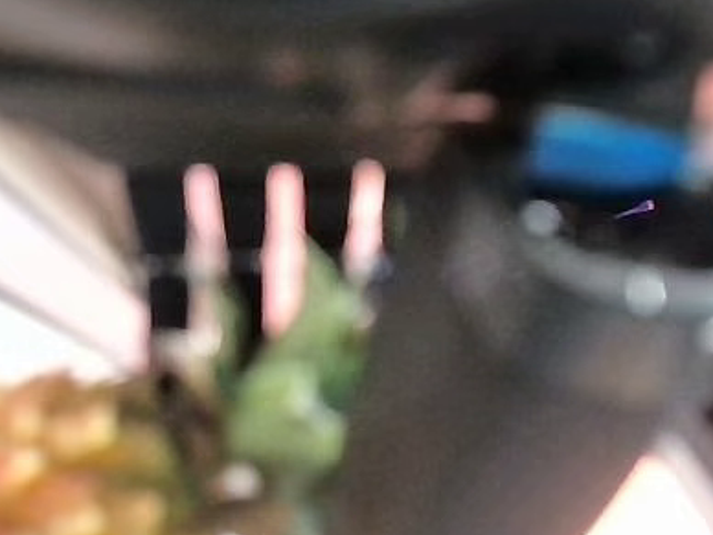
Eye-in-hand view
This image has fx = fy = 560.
[request] i need the depth for pixel [263, 192]
Answer in a sentence.
[reply] The depth of pixel [263, 192] is 126 mm.
[request] please estimate depth for pixel [414, 81]
Answer in a sentence.
[reply] Pixel [414, 81] has a depth from the camera of 54 mm.
[request] Give the depth of pixel [127, 13] relative to the camera. Answer in a sentence.
[reply] Measured from the camera, pixel [127, 13] is 46 mm away.
